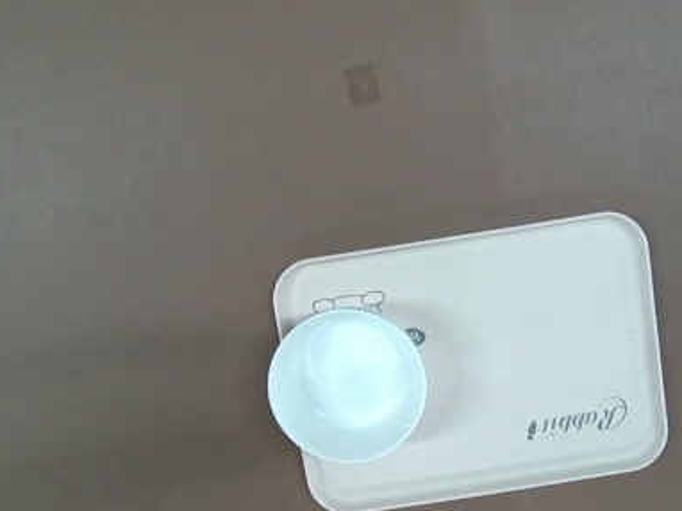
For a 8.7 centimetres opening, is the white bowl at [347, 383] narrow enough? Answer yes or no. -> no
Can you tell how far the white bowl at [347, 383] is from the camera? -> 56.1 centimetres
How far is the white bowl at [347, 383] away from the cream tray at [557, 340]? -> 17.7 centimetres
